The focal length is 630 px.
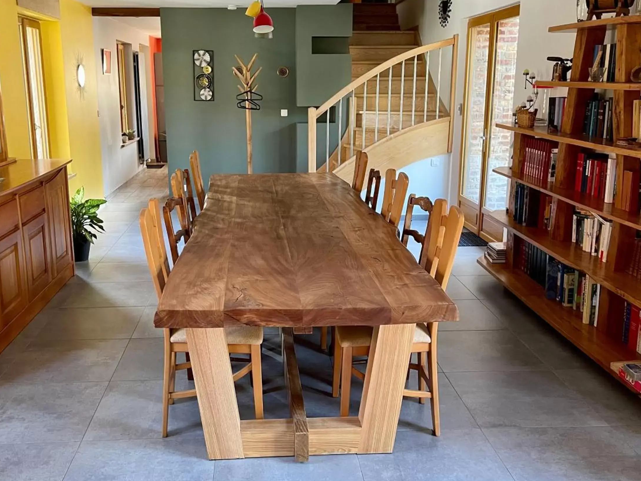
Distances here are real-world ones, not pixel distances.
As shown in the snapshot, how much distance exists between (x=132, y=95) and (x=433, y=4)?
5.40 meters

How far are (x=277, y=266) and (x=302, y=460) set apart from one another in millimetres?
800

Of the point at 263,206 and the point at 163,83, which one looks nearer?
the point at 263,206

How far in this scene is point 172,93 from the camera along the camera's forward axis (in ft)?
26.6

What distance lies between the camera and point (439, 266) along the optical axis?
9.09 ft

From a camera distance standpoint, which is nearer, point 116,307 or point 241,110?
point 116,307

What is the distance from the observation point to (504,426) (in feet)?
9.50

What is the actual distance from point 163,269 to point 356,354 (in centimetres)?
95

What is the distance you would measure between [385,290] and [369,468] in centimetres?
74

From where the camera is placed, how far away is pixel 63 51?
6430 millimetres

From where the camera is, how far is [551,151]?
4.20 meters

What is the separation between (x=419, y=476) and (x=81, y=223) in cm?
381

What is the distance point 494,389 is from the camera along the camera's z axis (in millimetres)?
3247

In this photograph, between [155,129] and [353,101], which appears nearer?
[353,101]

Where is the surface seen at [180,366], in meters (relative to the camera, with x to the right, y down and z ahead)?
(-0.63, 0.57, 2.81)

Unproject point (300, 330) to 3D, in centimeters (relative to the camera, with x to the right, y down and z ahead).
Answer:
(-9, 40, 280)

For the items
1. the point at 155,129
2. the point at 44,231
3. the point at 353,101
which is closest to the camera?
the point at 44,231

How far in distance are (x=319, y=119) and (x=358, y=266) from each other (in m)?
5.64

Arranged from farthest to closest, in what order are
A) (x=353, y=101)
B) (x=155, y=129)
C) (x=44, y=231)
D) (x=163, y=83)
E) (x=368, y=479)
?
(x=155, y=129) > (x=163, y=83) > (x=353, y=101) > (x=44, y=231) > (x=368, y=479)

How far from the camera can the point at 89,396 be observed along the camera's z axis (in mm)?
3080

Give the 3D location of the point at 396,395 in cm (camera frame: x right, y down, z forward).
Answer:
(31, 63, 260)

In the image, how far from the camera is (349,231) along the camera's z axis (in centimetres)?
332

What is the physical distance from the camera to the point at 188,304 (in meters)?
2.24
